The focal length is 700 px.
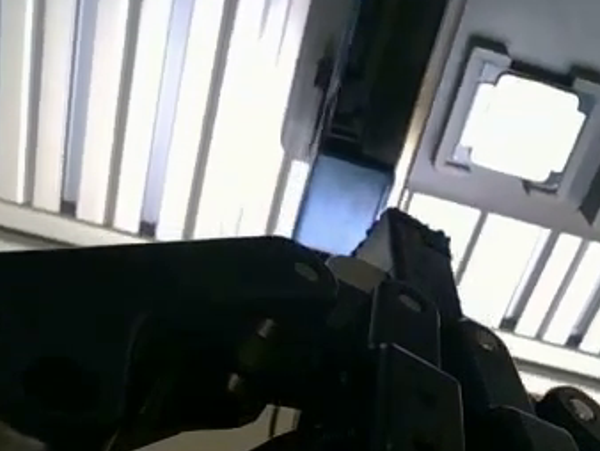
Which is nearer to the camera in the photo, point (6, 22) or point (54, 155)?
point (6, 22)

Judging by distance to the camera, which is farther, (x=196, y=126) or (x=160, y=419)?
(x=196, y=126)

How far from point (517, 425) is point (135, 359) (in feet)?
0.165

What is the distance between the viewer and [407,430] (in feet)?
0.261

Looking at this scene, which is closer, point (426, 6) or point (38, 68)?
point (426, 6)

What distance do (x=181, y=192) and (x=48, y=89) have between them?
0.245ft

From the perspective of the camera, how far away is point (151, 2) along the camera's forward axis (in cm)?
32.2

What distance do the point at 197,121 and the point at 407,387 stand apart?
27.2 cm

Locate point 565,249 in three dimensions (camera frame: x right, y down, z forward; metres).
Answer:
(0.138, 0.012, 0.351)

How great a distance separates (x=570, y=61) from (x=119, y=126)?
0.210m

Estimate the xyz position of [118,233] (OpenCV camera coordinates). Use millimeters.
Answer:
(-92, 5, 374)

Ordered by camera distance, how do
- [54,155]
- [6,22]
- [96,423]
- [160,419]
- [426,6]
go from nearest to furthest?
[96,423]
[160,419]
[426,6]
[6,22]
[54,155]

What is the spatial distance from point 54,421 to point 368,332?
0.163 feet

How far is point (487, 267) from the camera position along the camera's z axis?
0.360 meters

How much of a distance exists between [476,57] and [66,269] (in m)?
0.248

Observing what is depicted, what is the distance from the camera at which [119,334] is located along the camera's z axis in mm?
81

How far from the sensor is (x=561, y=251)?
1.154 ft

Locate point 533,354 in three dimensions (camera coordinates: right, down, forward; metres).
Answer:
(0.132, 0.073, 0.380)

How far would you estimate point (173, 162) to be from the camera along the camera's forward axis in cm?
35.3

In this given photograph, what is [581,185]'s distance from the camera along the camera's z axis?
1.060 ft

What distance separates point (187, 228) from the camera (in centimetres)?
36.9

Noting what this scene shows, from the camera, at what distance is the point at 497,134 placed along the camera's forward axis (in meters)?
0.307

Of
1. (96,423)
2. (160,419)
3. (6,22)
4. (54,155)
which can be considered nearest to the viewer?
(96,423)
